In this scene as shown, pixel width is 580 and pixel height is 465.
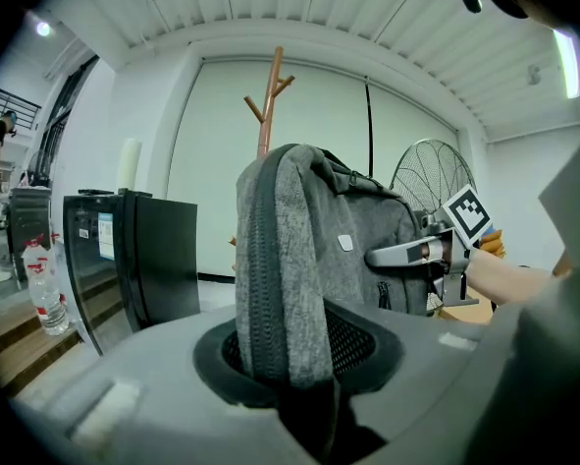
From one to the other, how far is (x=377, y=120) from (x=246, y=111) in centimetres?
124.0

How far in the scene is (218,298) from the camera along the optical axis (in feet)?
3.337

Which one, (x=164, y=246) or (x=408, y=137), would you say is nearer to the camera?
(x=164, y=246)

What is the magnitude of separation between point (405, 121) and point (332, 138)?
40.13 inches

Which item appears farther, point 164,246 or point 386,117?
point 386,117

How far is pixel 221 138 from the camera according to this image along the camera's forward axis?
1.017 metres

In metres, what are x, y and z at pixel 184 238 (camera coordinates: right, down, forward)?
(-0.418, 0.026, 0.522)

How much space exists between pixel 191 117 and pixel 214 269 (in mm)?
1351

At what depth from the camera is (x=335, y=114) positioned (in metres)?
1.074

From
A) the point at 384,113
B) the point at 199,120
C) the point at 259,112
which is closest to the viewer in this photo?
the point at 259,112

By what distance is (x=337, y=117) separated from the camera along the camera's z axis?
108.0 centimetres

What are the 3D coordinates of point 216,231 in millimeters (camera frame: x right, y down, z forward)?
(-582, -5, 1104)

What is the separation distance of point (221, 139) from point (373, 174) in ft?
4.397

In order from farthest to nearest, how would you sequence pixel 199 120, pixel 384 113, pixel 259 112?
pixel 384 113, pixel 199 120, pixel 259 112

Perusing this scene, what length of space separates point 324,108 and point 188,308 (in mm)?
1694

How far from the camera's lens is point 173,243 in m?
0.441

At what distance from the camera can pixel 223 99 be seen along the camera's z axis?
0.967m

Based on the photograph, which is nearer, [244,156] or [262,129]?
[262,129]

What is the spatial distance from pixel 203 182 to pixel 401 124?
2.048 m

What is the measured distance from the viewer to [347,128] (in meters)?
1.100

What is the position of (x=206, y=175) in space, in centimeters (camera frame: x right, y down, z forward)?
(-66.6, -44.9, 104.5)

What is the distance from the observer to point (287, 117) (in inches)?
41.11

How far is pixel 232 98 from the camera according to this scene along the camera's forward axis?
0.974 metres
